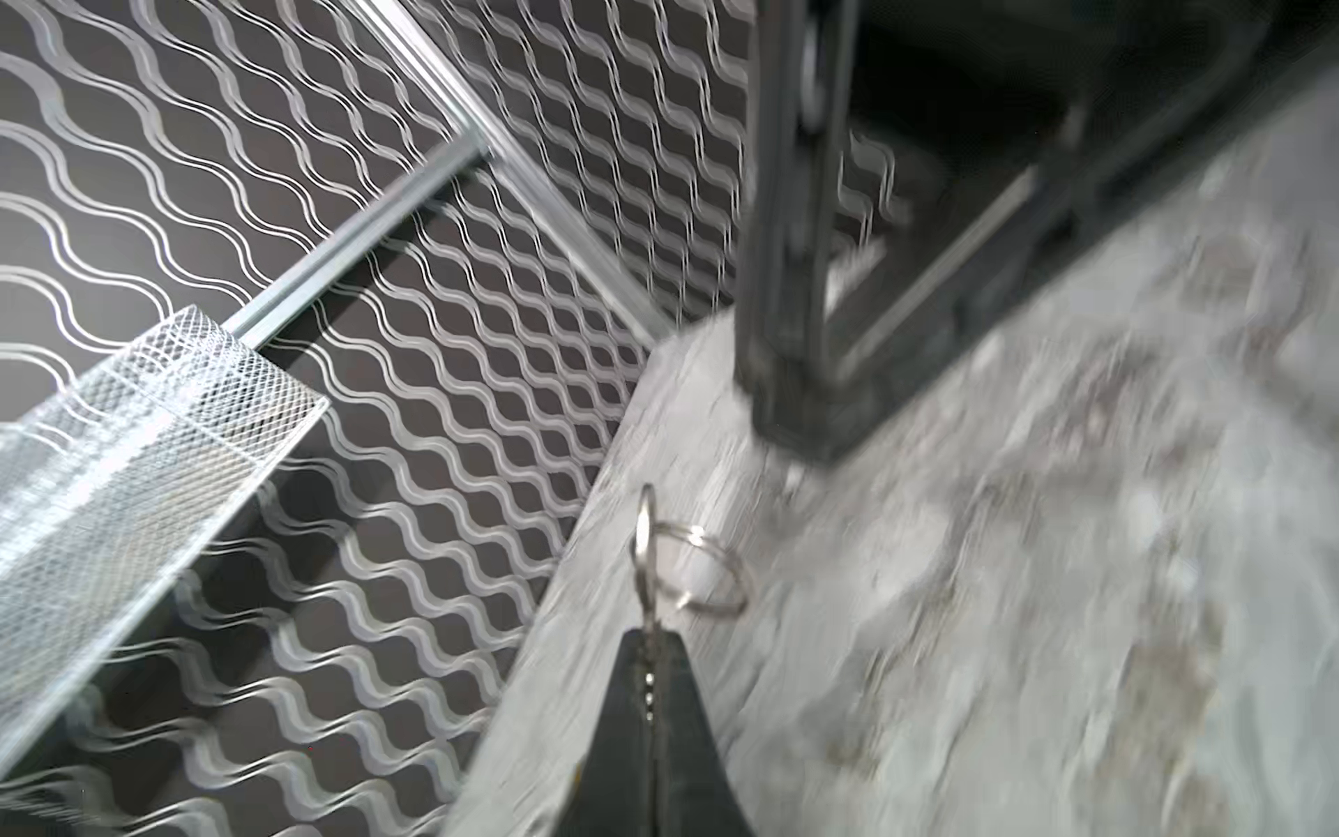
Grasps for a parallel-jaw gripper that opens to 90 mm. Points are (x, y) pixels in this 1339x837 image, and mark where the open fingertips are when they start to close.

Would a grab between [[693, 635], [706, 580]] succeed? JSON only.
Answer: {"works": true}

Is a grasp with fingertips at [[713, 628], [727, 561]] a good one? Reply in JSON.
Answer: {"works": false, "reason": "blocked"}

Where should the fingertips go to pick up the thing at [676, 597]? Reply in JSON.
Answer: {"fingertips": [[698, 631], [711, 589]]}

